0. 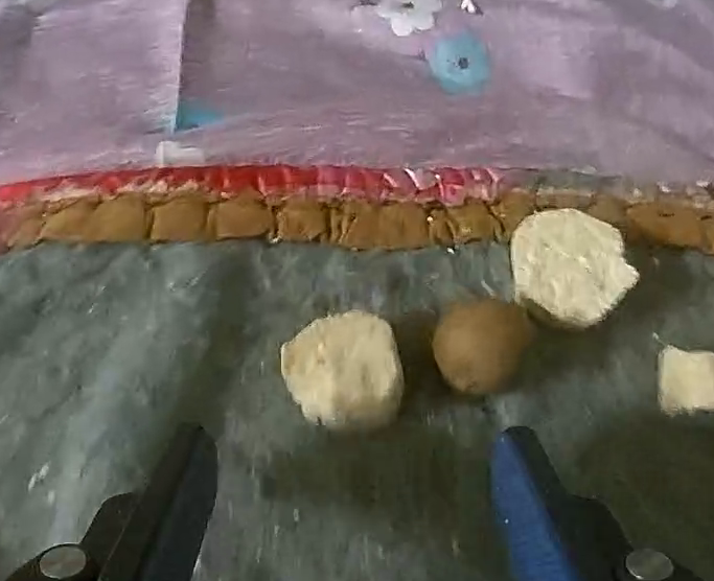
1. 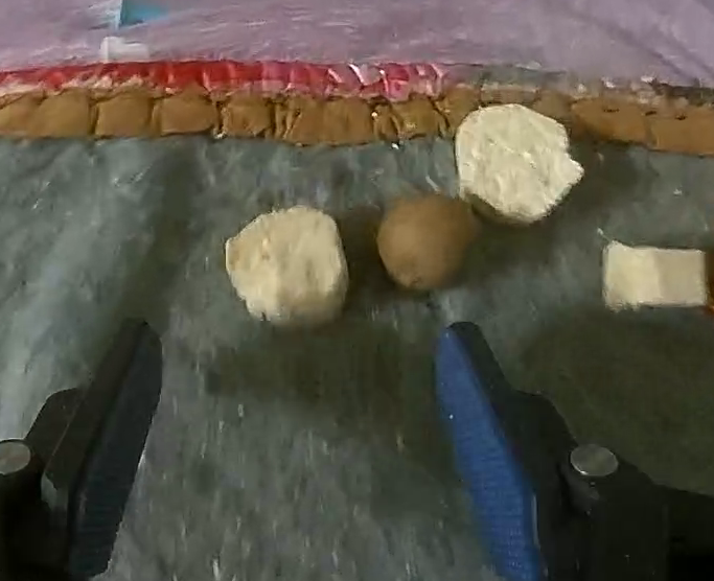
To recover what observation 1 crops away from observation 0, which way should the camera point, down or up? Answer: Up
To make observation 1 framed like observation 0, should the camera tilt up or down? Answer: Up
